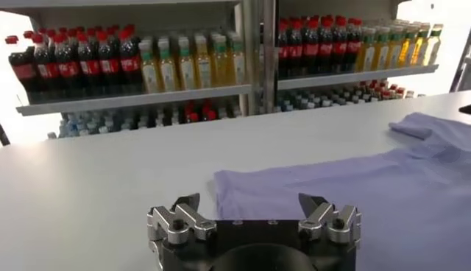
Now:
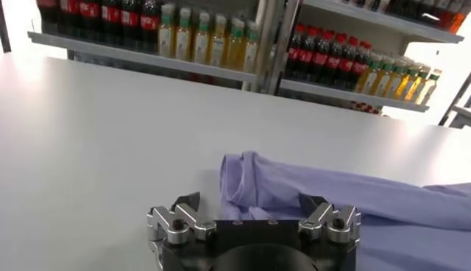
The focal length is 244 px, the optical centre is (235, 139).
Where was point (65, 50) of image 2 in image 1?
[57, 114]
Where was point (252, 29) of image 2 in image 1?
[234, 40]
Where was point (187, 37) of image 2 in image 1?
[171, 67]
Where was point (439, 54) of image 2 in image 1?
[435, 8]
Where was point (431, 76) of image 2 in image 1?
[432, 33]
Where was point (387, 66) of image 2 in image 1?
[383, 37]
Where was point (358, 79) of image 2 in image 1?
[355, 59]
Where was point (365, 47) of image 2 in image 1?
[355, 24]
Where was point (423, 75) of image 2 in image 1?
[423, 34]
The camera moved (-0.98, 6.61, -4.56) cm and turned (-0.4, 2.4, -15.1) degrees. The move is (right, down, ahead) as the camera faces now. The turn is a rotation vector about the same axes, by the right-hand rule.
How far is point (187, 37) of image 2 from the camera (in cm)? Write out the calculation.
Same point in image 1: (171, 67)
Lens distortion: small
Without the rotation = (171, 67) rotated by (0.4, -2.4, 15.1) degrees = (181, 49)
Parallax in y = 49 - 37 = 12 px
Pixels from centre = 49 - 139 = -90 px
Depth = (focal length * move down - pixels from centre * move ahead) / parallax = (244 * 6.61 - (-90) * (-4.56)) / 12 = (1612.84 - 410.4) / 12 = 1202.44 / 12 = 100.2 cm
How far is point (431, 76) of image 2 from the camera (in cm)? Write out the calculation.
Same point in image 1: (432, 33)
Lens distortion: small
Without the rotation = (432, 33) rotated by (0.4, -2.4, 15.1) degrees = (436, 87)
Parallax in y = 87 - 76 = 11 px
Pixels from centre = 87 - 139 = -52 px
Depth = (focal length * move down - pixels from centre * move ahead) / parallax = (244 * 6.61 - (-52) * (-4.56)) / 11 = (1612.84 - 237.12) / 11 = 1375.72 / 11 = 125.1 cm
